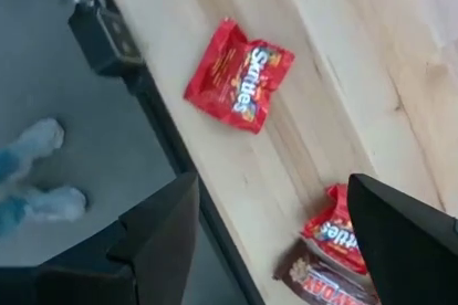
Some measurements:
- With x counting up from the image's left edge, would assigning the brown candy at pixel <332, 288>'s x to the red packet at pixel <238, 73> by mistake give an x that is too small or too large?
= too large
- If I'm facing the camera, should I look to my left or right of the brown candy at pixel <332, 288> to find the red packet at pixel <238, 73>?
= right
- If you rotated this photo by 180 degrees, would the red packet at pixel <238, 73> be the higher of the two, compared with the brown candy at pixel <332, 288>?
= no
